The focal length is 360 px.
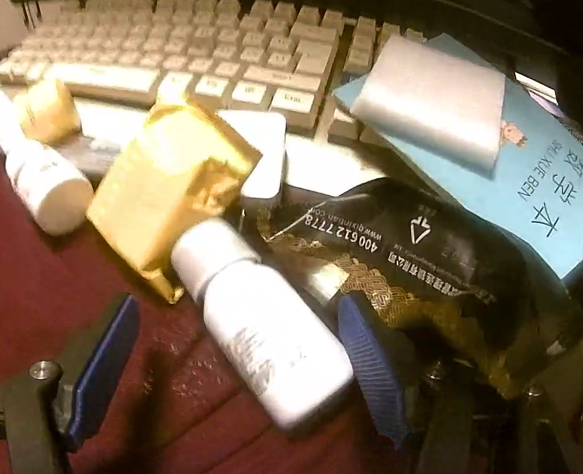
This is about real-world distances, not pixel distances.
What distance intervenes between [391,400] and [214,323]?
65mm

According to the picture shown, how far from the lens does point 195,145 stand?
13.4cm

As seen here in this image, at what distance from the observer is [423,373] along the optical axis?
8.1 centimetres

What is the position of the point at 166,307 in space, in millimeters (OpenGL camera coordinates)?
(-52, -30, -144)

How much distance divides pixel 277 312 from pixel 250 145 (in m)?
0.066

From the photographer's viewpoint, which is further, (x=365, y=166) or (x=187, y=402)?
(x=365, y=166)

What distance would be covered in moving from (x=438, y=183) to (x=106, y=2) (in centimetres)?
31.8

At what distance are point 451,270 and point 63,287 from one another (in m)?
0.159

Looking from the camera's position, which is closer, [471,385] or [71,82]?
[471,385]

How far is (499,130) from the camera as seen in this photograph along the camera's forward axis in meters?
0.155

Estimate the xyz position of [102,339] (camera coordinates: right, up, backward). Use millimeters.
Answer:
(-52, -30, -89)

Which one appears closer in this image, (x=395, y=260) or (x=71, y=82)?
(x=395, y=260)

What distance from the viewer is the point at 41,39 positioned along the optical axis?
0.228m

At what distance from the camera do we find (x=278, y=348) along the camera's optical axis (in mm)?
108

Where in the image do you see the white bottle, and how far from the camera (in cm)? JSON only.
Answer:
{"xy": [266, 326], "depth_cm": 11.1}

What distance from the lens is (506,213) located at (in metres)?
0.149

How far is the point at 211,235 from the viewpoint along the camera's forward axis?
0.133 meters

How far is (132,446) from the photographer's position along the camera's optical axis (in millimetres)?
108
